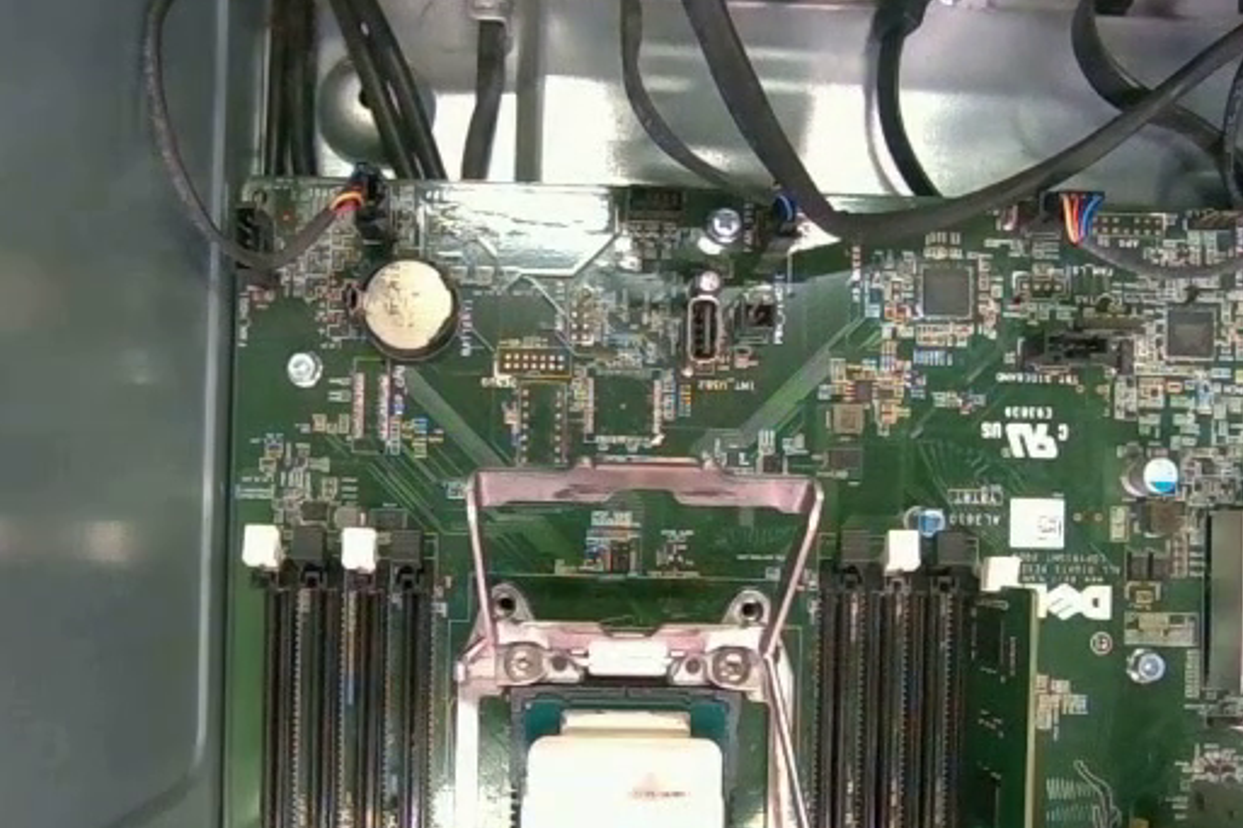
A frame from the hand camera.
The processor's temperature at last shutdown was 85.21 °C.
Ignore everything else; how wide is the round silver coin battery at (408, 311)? [meters] Format: JSON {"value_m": 0.021}
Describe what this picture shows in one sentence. A green Dell motherboard sits in a metal case, with a CPU in an open socket, memory slots on both sides, a coin battery and black cables along the top.
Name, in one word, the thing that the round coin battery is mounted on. Motherboard
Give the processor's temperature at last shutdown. 85.21 °C
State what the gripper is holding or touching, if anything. No gripper is visible
